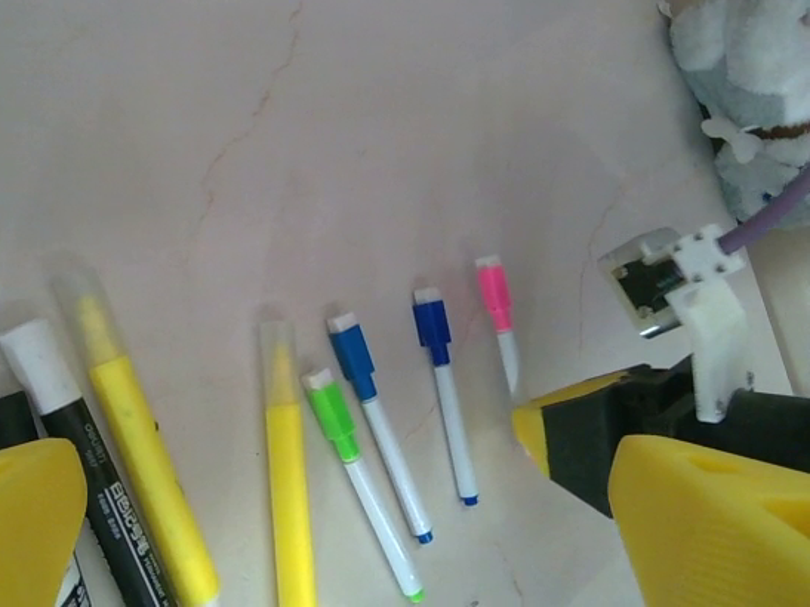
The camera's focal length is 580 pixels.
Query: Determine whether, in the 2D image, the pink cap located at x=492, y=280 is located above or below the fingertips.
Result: The pink cap located at x=492, y=280 appears above the fingertips in the 2D image.
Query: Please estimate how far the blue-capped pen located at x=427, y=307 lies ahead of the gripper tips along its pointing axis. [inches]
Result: About 7.6 in.
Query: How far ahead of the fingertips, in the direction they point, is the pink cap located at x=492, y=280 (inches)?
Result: 8.9 in more.
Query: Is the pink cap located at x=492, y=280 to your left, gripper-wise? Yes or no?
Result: no
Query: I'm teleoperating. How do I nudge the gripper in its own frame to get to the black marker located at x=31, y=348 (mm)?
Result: Shift 105 mm left, 42 mm down and 91 mm forward.
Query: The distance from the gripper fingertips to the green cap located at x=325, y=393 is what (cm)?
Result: About 16.5 cm straight-line.
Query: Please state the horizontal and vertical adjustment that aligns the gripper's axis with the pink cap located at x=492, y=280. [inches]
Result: The in-plane displacement from the gripper axis to the pink cap located at x=492, y=280 amounts to 3.4 in right and 3.5 in down.
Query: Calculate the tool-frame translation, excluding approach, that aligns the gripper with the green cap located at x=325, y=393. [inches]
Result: To line the gripper up with the green cap located at x=325, y=393 in its own frame, it should move 0.3 in left and 3.7 in down.
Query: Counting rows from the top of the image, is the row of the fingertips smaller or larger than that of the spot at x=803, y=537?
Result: The row number is smaller for the fingertips.
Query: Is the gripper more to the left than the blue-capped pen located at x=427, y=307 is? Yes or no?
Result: yes
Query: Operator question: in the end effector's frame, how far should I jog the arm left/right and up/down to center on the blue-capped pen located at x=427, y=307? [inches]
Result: It's 1.7 in right and 3.4 in down.
